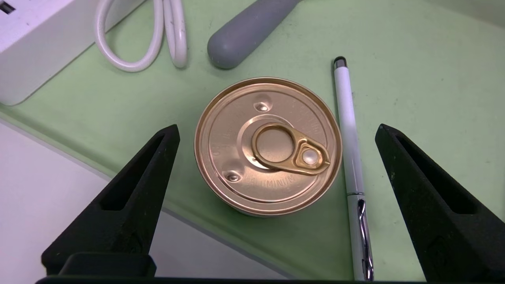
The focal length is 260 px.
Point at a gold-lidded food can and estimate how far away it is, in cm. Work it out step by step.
Position in the image: (269, 139)
Edge pixels: (200, 173), (334, 119)
Size in the image = √((334 − 200)² + (173 − 119)²) = 144 px
Actual size ≈ 6.7 cm
Depth = focal length × actual size / size in the image = 260 × 6.7 / 144 = 12.1 cm
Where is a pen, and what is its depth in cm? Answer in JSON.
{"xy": [356, 204], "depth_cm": 13.7}
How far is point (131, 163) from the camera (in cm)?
8.9
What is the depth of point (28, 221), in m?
0.14
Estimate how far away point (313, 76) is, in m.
0.17
